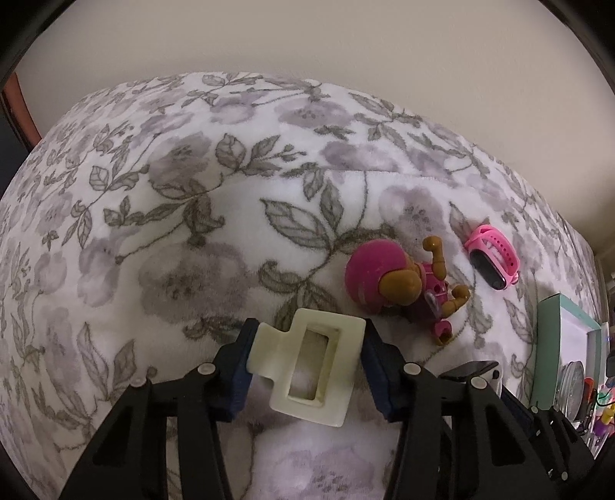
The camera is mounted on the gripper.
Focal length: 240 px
[request] Depth-wise, which is further back, the point at (291, 171) or the point at (353, 120)? Return JSON.
[reply] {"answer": "point at (353, 120)"}
[request] Do you think the point at (146, 269) or the point at (170, 424) is closer to the camera? Return JSON.
[reply] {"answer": "point at (170, 424)"}
[request] Less than 30 centimetres from the camera: is that where the point at (279, 280) is? Return JSON.
[reply] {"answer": true}
[request] Depth estimate for the point at (344, 328), please. Measure in cm. Return JSON.
[reply] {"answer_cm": 10.4}
